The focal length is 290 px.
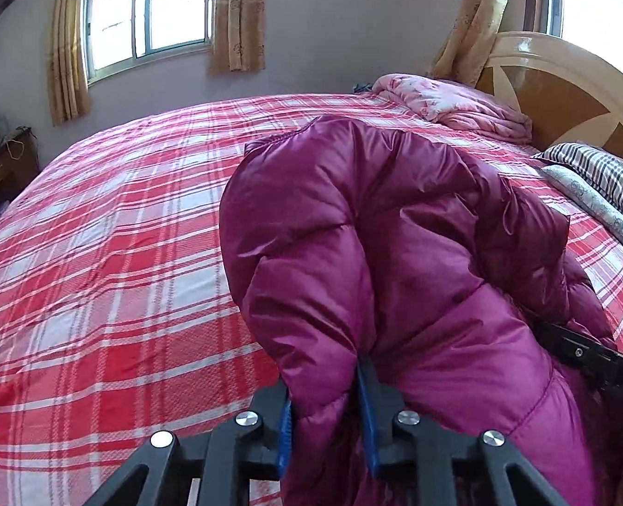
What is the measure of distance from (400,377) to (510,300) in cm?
8.8

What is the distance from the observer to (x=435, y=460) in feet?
0.165

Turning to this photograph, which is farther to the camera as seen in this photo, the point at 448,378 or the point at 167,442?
the point at 448,378

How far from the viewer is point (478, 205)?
0.466 feet

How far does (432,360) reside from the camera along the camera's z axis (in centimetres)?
10.7

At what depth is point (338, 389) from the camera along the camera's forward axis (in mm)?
92

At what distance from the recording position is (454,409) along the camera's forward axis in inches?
3.45

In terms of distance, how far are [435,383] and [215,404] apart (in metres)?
0.140

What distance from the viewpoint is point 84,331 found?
0.197 meters

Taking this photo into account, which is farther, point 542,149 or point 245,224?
point 542,149

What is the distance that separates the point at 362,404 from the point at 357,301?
0.133ft

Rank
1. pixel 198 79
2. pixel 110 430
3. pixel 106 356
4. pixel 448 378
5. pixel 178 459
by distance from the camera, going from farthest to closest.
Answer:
pixel 198 79 → pixel 106 356 → pixel 110 430 → pixel 448 378 → pixel 178 459

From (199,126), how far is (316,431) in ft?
2.738

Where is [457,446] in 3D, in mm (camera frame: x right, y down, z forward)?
(41, 53, 58)

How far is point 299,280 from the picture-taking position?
10.5cm

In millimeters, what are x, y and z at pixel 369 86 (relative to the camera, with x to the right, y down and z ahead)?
(343, -1063, 1552)

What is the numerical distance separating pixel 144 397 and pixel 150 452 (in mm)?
140

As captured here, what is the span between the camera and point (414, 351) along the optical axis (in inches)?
4.44

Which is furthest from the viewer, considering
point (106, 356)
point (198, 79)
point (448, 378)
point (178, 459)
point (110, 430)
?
point (198, 79)

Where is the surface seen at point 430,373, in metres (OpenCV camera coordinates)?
(0.050, 0.049, 0.104)

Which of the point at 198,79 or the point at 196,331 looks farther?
the point at 198,79

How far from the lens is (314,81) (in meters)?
1.833

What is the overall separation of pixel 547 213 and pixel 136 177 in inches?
22.82
